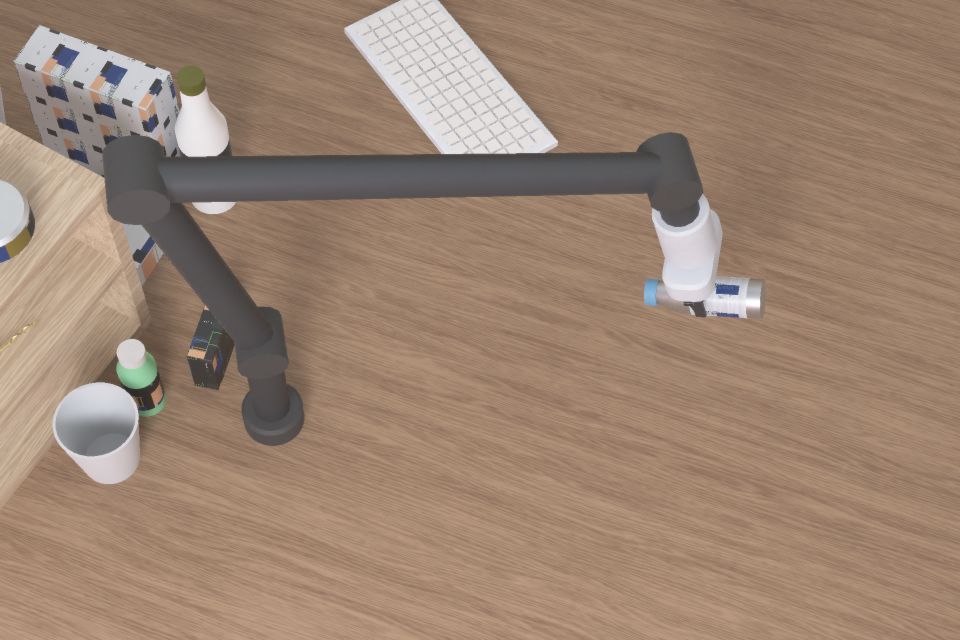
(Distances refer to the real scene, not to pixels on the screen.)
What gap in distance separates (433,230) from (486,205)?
0.07m

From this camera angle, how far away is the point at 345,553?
66.14 inches

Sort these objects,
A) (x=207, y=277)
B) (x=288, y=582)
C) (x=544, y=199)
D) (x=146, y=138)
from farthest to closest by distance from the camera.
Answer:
(x=544, y=199) > (x=288, y=582) > (x=207, y=277) > (x=146, y=138)

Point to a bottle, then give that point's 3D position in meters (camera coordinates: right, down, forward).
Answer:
[140,377], at (-0.369, 0.063, 1.678)

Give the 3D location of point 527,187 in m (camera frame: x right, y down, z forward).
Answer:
(0.044, -0.122, 1.417)

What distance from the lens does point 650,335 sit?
1.83m

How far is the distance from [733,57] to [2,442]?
1043 millimetres

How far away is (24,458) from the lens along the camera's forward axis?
1703 millimetres

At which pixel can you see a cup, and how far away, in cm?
(100, 431), 172.7 cm

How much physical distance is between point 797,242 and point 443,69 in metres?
0.50

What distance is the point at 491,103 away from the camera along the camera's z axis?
6.450ft

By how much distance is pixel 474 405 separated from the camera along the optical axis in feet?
5.82

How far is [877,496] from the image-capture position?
173.5 cm

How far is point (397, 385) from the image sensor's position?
178.3 centimetres

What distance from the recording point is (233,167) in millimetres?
1323

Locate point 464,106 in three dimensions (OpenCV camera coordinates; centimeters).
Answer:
(-2.0, -27.1, 196.2)

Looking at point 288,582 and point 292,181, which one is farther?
point 288,582

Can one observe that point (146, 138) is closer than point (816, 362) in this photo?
Yes

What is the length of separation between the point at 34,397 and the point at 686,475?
0.74 m
